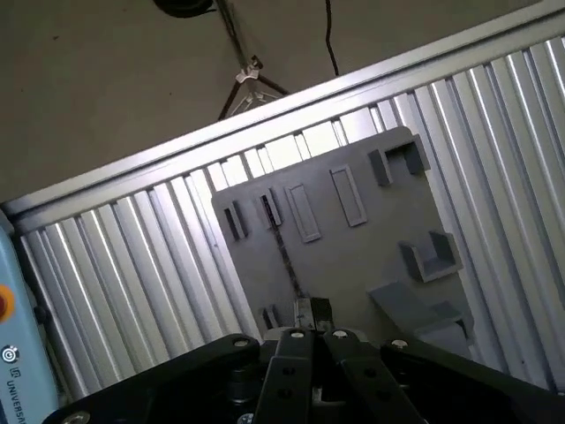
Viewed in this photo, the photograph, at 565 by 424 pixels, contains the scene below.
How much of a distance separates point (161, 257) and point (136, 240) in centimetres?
3.1

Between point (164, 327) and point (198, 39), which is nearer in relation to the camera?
point (164, 327)

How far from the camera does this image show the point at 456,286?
1.134 feet

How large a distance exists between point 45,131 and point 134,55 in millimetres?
385

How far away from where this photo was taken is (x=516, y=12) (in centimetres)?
33.7

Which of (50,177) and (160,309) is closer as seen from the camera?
(160,309)

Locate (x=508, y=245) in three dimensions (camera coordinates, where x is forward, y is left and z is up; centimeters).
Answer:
(34.9, -22.7, -3.0)

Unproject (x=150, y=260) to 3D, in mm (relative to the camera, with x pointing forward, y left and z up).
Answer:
(355, 135, -45)

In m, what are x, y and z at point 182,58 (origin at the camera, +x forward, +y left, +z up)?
(1.114, 0.324, 0.504)

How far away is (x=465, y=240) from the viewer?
349 mm

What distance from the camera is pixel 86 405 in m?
0.082

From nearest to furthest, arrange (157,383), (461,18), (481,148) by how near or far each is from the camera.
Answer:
(157,383) → (481,148) → (461,18)

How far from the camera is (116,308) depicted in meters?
0.358

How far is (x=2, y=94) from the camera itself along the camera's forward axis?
1133 millimetres

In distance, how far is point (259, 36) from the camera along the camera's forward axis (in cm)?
110.9

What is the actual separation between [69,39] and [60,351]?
3.740 feet

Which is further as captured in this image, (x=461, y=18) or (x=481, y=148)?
(x=461, y=18)

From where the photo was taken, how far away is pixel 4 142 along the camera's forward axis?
1.139 metres

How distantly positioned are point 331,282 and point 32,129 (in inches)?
48.30

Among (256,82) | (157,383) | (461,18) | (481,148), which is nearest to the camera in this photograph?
(157,383)

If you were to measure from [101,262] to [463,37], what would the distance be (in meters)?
0.426

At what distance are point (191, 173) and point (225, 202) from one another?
0.185 feet

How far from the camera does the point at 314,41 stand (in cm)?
110.4
